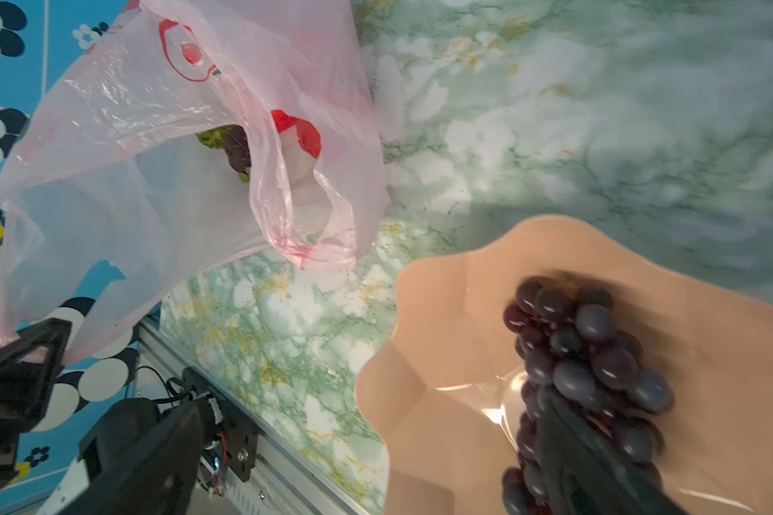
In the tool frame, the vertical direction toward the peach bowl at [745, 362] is down.
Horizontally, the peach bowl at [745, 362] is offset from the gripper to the right.
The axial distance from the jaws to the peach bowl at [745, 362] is 1.8 inches.
